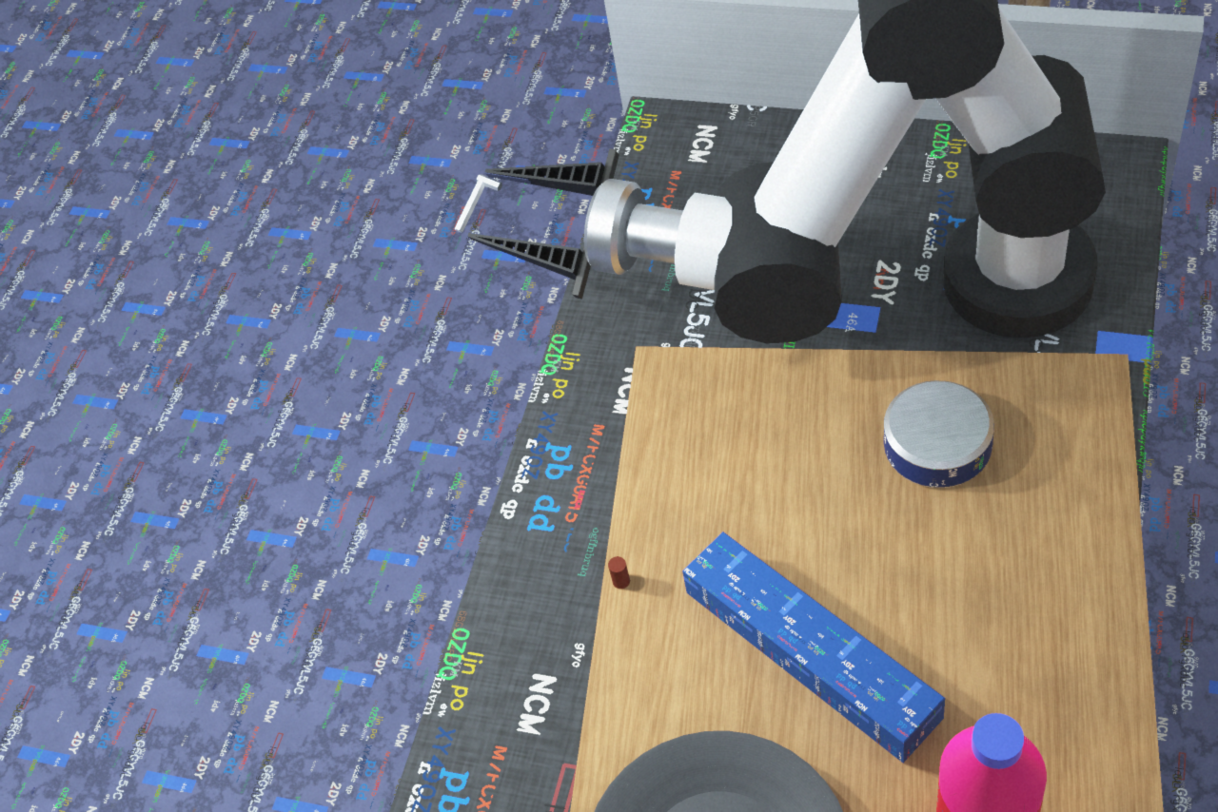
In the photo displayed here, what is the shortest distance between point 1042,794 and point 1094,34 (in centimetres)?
69.6

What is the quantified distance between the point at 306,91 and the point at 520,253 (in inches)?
54.59

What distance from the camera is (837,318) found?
4.549 ft

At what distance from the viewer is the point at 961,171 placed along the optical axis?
146.6 cm

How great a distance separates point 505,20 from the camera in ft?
8.539

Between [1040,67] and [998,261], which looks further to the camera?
[998,261]

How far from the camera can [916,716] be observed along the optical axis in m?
1.124

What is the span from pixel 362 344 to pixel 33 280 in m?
0.545

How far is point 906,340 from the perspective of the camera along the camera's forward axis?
1363 mm

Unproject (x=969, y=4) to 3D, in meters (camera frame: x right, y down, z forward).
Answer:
(0.240, -0.267, 1.075)

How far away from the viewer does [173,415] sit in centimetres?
221.4

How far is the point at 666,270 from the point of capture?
144.4 centimetres

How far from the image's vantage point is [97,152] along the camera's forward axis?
254.8 cm

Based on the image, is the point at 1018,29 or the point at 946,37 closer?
the point at 946,37

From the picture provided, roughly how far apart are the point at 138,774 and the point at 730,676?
97.9 centimetres

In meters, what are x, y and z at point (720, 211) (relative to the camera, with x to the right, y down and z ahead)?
(0.085, -0.148, 1.233)

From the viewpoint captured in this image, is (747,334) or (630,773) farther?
(747,334)
